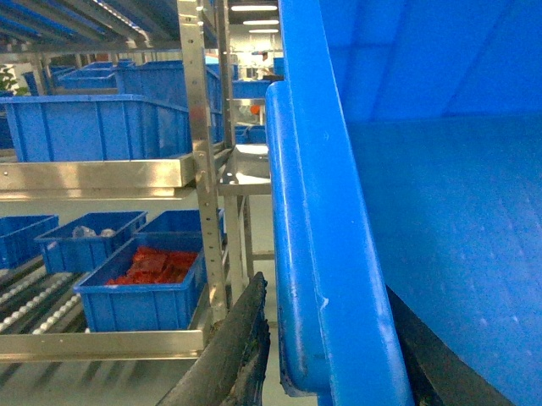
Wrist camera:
Input: Please determine how far apart point (x=143, y=276) and point (x=304, y=204) are. Answer in m. Use a full sentence.
Output: The distance separating point (x=143, y=276) and point (x=304, y=204) is roughly 1.334 metres.
Input: Next, the distance between point (x=528, y=194) and point (x=347, y=215). Answer in m. Use a full sentence.
Output: The vector from point (x=528, y=194) to point (x=347, y=215) has a length of 0.259 metres.
Input: depth of point (x=454, y=258)
Answer in m. Use a full sentence.
Output: The image puts point (x=454, y=258) at a depth of 0.241 metres.
Input: Estimate how far point (x=454, y=258) lies from point (x=463, y=116) in the physical scene. Answer in m. Use a full sentence.
Output: Measured point to point, point (x=463, y=116) and point (x=454, y=258) are 0.135 metres apart.
Input: Order point (x=304, y=204) and point (x=528, y=194) by distance to the camera: which is closest? Use a full sentence.
Output: Between point (x=304, y=204) and point (x=528, y=194), the lens is nearest to point (x=304, y=204).
